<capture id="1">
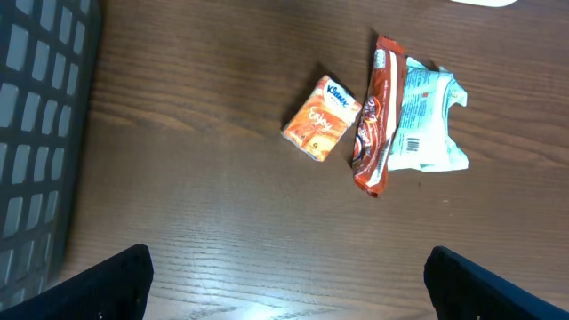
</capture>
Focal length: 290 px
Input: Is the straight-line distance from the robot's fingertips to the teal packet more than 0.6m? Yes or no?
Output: No.
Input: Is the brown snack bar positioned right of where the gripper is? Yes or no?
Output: Yes.
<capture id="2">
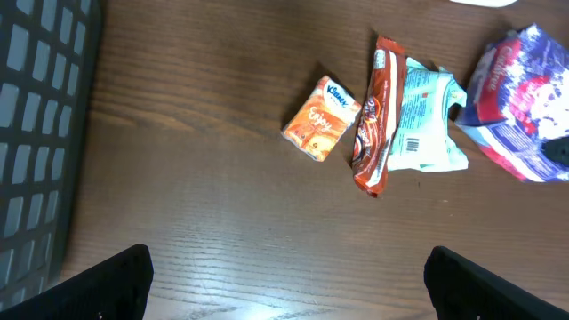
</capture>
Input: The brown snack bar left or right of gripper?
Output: right
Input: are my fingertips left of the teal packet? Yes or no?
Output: Yes.
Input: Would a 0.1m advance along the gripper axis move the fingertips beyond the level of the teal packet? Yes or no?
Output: No.
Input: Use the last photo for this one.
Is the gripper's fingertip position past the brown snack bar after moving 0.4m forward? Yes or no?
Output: Yes.
